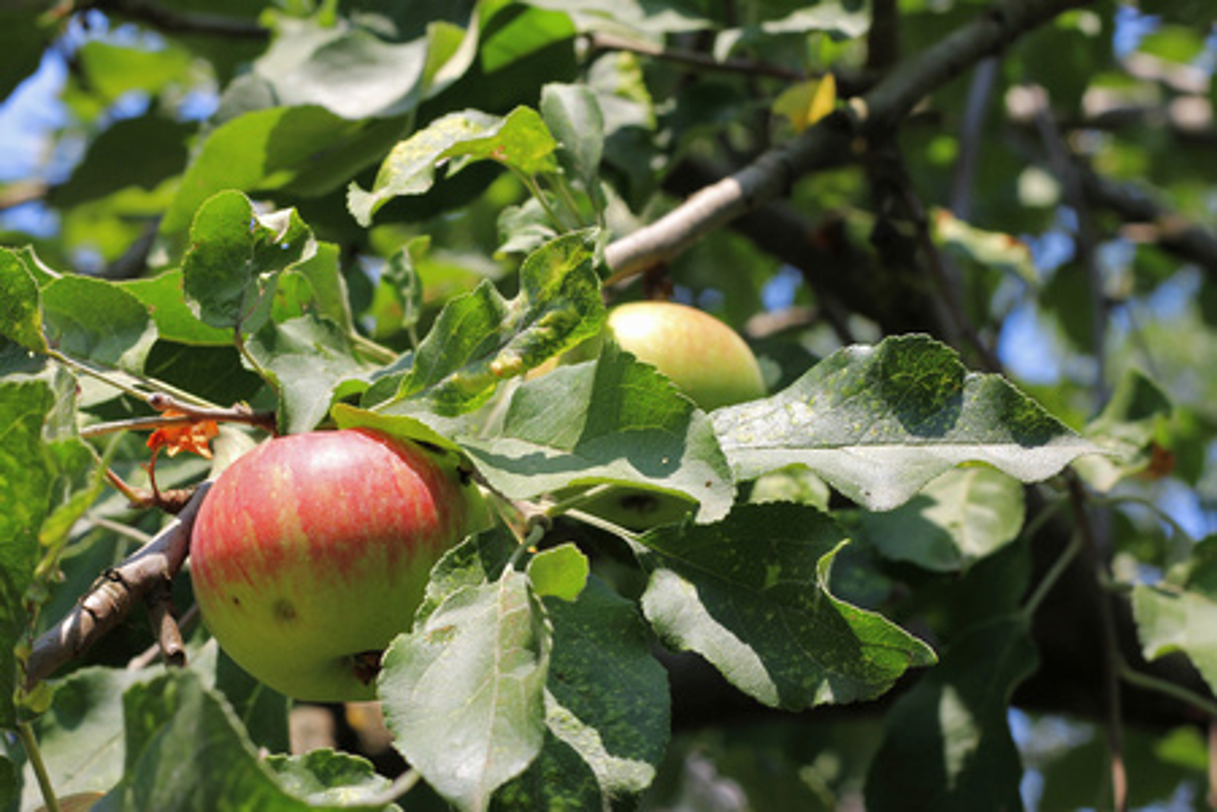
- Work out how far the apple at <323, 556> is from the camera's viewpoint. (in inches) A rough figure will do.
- Around 18 inches.
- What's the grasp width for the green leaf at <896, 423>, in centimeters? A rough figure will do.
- Around 4 centimeters.
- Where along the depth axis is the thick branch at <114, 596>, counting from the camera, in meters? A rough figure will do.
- Around 0.47 meters.
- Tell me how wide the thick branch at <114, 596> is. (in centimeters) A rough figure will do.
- Around 1 centimeter.
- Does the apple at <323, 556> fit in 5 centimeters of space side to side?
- No.
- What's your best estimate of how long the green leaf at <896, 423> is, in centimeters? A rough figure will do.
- Around 9 centimeters.
